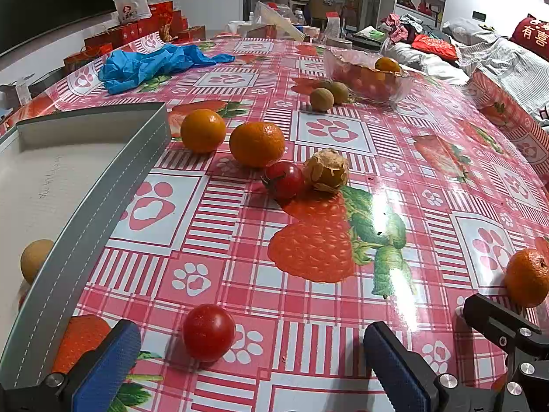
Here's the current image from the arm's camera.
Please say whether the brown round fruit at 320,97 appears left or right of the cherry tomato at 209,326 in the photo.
right
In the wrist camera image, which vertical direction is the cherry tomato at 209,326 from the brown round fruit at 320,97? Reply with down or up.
down
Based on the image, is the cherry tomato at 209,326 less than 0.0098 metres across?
no
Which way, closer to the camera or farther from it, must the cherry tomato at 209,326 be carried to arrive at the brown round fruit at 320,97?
farther
